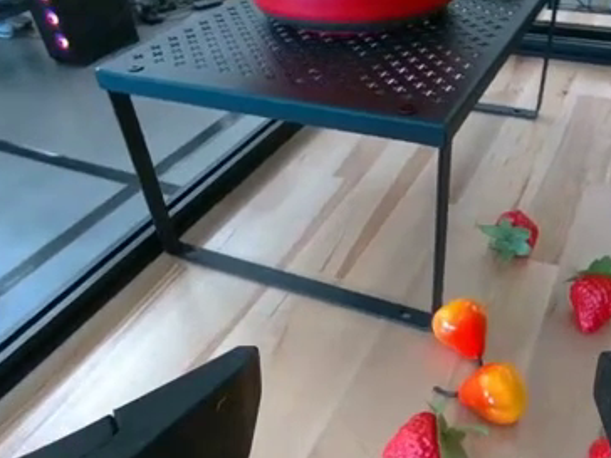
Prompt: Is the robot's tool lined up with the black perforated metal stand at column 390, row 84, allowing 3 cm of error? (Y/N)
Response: N

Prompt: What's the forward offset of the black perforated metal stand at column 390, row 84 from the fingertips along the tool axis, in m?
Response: 0.208 m or so.

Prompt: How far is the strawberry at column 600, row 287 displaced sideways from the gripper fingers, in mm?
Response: Just about 118 mm right.

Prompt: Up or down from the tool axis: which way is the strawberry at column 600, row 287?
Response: Move the gripper down.

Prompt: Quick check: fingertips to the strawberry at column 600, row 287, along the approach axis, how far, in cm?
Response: Roughly 21.1 cm.

